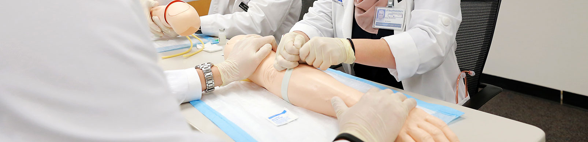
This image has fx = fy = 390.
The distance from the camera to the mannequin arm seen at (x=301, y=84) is one thousand eight millimetres.
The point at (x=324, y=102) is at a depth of nine hundred thirty-nine millimetres.
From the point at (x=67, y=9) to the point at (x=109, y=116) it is one hundred twenty-nine millimetres.
